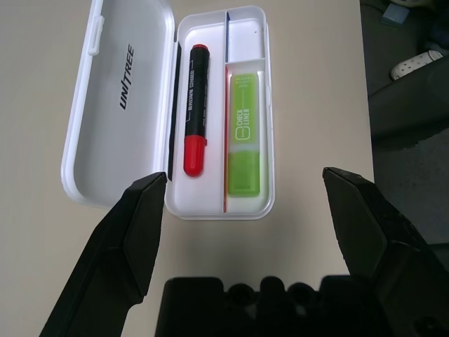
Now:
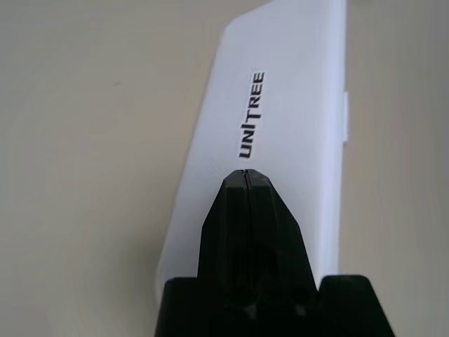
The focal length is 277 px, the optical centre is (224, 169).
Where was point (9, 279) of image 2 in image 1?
[65, 225]
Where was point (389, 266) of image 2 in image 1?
[313, 162]
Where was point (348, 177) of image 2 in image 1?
[280, 108]
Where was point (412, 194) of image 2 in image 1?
[327, 109]
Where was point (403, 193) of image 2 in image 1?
[320, 110]
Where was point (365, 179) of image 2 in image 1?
[292, 106]
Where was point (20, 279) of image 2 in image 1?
[72, 223]
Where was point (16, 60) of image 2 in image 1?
[26, 78]
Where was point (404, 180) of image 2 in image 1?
[321, 100]
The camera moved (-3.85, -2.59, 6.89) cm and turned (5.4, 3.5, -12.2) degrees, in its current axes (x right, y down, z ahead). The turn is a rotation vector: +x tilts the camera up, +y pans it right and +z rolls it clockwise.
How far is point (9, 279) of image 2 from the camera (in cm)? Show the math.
Match in image 1: (65, 225)
Lens distortion: small
Without the rotation = (65, 225) rotated by (-5.4, -3.5, 12.2) degrees = (27, 216)
Shift in y = 216 − 279 = -63 px
Pixels from centre = 216 − 169 = 47 px
Depth = (focal length × move down − pixels from centre × move ahead) ÷ shift = (277 × (-2.59) − 47 × 6.89) ÷ (-63) = (-717.43 − 323.83) ÷ (-63) = -1041.26 ÷ (-63) = 16.5 cm
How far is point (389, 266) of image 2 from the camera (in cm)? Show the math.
Match in image 1: (313, 162)
Lens distortion: small
Without the rotation = (313, 162) rotated by (-5.4, -3.5, 12.2) degrees = (292, 205)
Shift in x = 292 − 389 = -97 px
Pixels from centre = 292 − 224 = 68 px
Depth = (focal length × move right − pixels from centre × move ahead) ÷ shift = (277 × (-3.85) − 68 × 6.89) ÷ (-97) = (-1066.45 − 468.52) ÷ (-97) = -1534.97 ÷ (-97) = 15.8 cm
